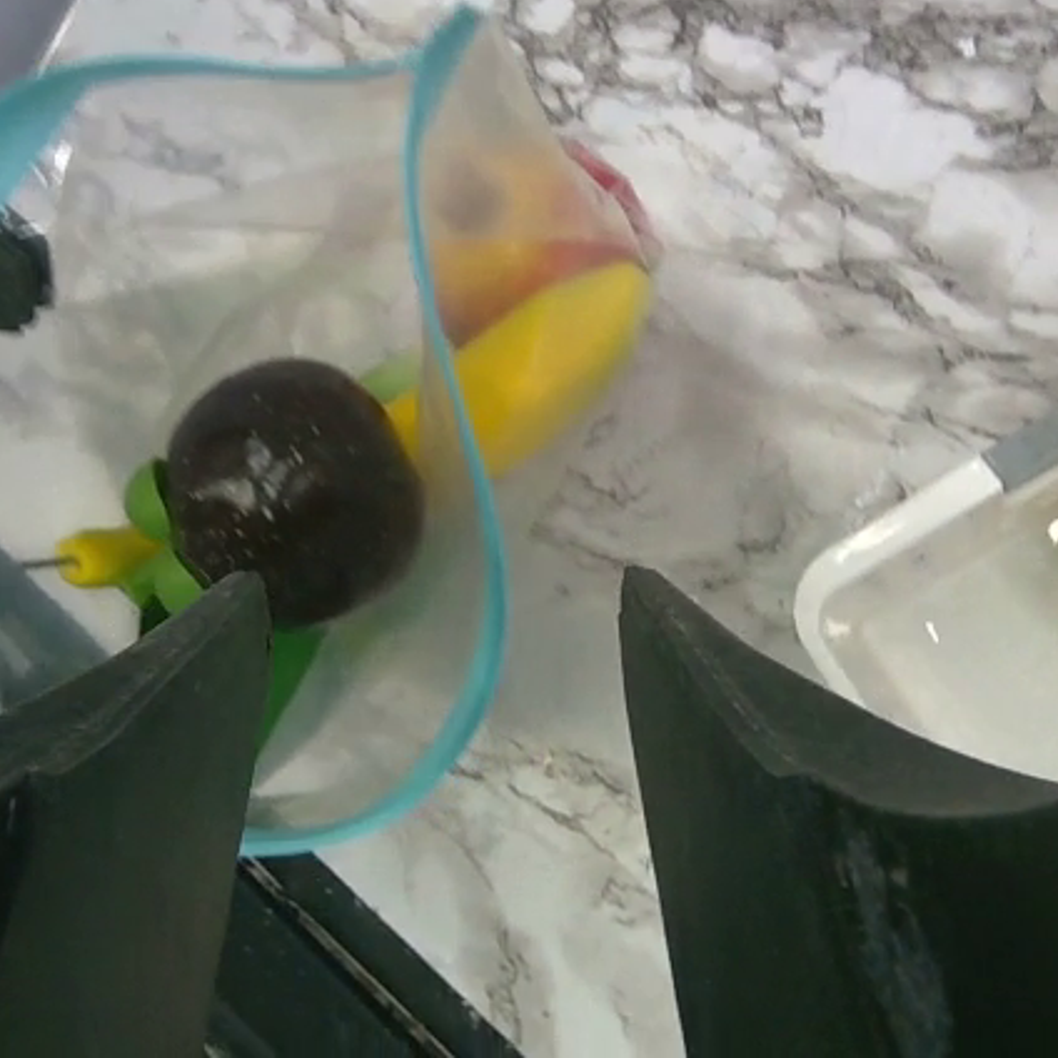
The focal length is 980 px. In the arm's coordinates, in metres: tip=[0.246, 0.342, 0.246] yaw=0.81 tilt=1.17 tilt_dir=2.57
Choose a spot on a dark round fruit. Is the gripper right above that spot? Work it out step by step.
Dark round fruit: pixel (293, 485)
Going straight down, the gripper lands at: (722, 665)
Gap right in the picture ≈ -0.054 m
Gap up in the picture ≈ 0.030 m
Picture right, in the arm's axes = (cos(yaw), sin(yaw)) = (cos(0.81), sin(0.81)) = (0.689, 0.724)
Picture up, in the arm's axes = (-sin(yaw), cos(yaw)) = (-0.724, 0.689)
Move = gap right × picture right + gap up × picture up = -0.054 × (0.689, 0.724) + 0.030 × (-0.724, 0.689) = (-0.059, -0.018) m
Target = tip + move = (0.246, 0.342) + (-0.059, -0.018) = (0.187, 0.324) m
Distance to move = √((-0.059)² + (-0.018)²) = 0.062 m
Lined up (within 0.02 m)? 0.062 ≥ 0.02, so no
